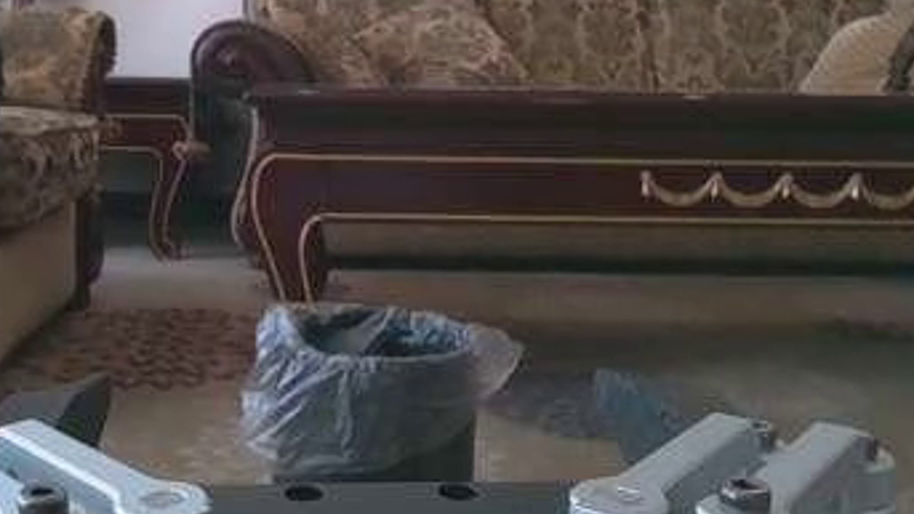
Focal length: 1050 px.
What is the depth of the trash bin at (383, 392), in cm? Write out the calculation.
Actual size ≈ 25.2 cm
Opposite edges: (243, 392), (491, 392)
Size in pixels = 491 - 243 = 248 px
Distance = focal length × actual size / size in pixels = 1050 × 25.2 / 248 = 106.7 cm
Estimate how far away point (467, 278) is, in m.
2.766
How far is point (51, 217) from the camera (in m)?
2.044
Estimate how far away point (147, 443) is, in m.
1.517
